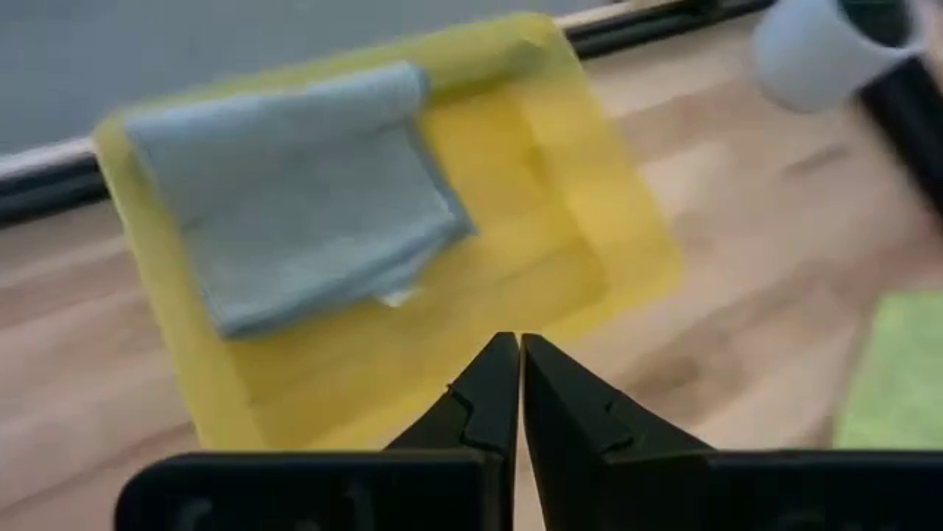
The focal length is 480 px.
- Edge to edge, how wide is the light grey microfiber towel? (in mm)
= 146
